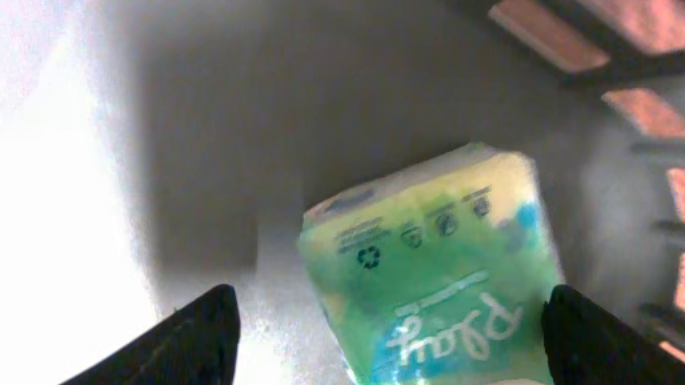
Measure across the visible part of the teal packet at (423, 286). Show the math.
True size ≈ 5.4 cm
Opposite edges: (324, 312), (555, 253)
Apparent size = √((555 − 324)² + (312 − 253)²) = 238 px
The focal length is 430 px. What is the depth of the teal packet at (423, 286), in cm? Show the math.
Distance from the camera = focal length × true size ÷ apparent size = 430 × 5.4 ÷ 238 = 9.8 cm
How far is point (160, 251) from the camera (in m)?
0.104
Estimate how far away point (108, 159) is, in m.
0.099
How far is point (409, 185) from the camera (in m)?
0.096
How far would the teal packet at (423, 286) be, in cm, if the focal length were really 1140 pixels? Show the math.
Distance from the camera = focal length × true size ÷ apparent size = 1140 × 5.4 ÷ 238 = 25.9 cm
